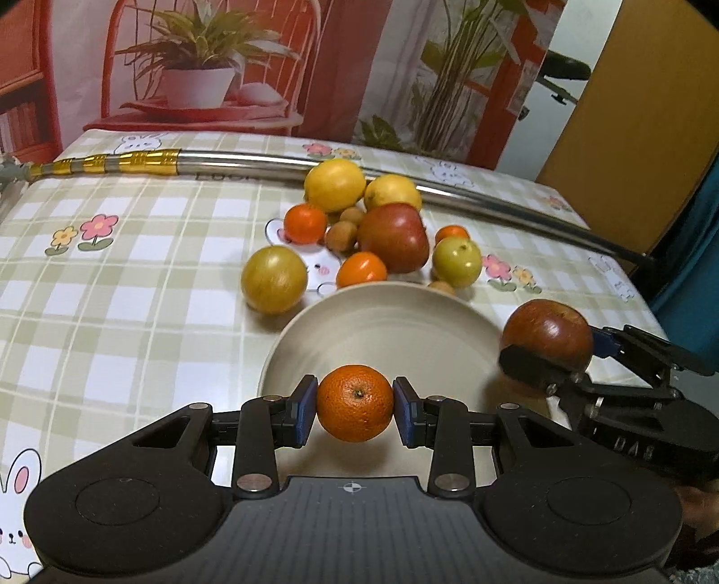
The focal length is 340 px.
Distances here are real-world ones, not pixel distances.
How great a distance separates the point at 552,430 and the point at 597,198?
2.317 ft

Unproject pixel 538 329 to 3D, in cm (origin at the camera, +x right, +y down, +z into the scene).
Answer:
(10.5, 1.5, 17.1)

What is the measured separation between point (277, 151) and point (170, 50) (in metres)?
0.34

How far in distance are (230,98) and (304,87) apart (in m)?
0.14

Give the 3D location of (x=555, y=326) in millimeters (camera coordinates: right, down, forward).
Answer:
(116, 13, 167)

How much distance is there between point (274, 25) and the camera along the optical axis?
0.43 m

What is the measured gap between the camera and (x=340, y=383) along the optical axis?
0.14 metres

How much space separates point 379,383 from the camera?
0.14m

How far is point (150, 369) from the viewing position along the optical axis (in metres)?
0.19

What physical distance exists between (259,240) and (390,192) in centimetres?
12.8

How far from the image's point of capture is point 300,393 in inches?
4.91

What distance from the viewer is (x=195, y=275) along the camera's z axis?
24.5cm

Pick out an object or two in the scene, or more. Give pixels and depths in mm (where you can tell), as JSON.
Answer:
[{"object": "beige plate", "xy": [386, 324], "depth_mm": 247}, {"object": "yellow-green round fruit", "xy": [274, 279], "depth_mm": 213}, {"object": "orange mandarin", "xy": [355, 402], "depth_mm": 135}, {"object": "red apple", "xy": [395, 237], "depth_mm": 259}, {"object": "printed backdrop", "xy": [225, 68], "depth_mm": 471}, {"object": "brown panel", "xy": [628, 112]}]

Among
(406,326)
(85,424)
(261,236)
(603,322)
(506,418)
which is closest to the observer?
(506,418)

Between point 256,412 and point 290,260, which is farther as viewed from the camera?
point 290,260

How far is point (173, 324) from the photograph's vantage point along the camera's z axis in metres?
0.21

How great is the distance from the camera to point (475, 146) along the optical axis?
0.71 meters

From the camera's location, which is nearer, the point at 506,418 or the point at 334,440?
the point at 506,418
